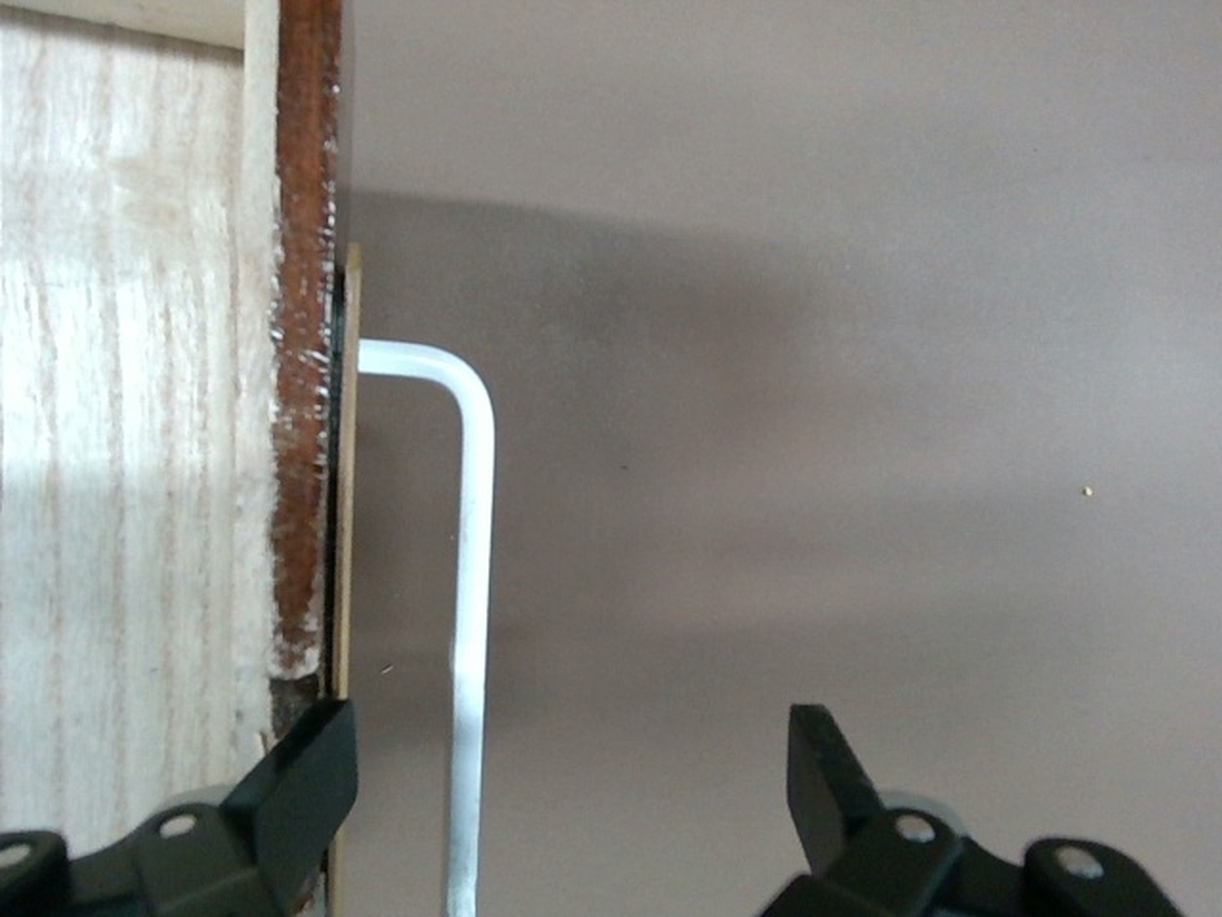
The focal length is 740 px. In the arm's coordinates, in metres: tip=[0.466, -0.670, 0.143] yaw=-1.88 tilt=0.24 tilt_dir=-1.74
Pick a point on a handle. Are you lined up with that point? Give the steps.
Handle: at (468, 572)
Going straight down, the gripper lands at: (509, 596)
Gap right in the picture: about -0.016 m
Gap up in the picture: about 0.012 m
Picture right, in the arm's axes = (cos(yaw), sin(yaw)) = (cos(-1.88), sin(-1.88)) = (-0.304, -0.953)
Picture up, in the arm's axes = (-sin(yaw), cos(yaw)) = (0.953, -0.304)
Move = gap right * picture right + gap up * picture up = -0.016 * (-0.304, -0.953) + 0.012 * (0.953, -0.304) = (0.016, 0.012) m
Goal = tip + move = (0.466, -0.670) + (0.016, 0.012) = (0.482, -0.658) m
Length of the move = sqrt(0.016^2 + 0.012^2) = 0.02000 m
Lined up (within 0.02 m)? 0.02000 >= 0.02, so no
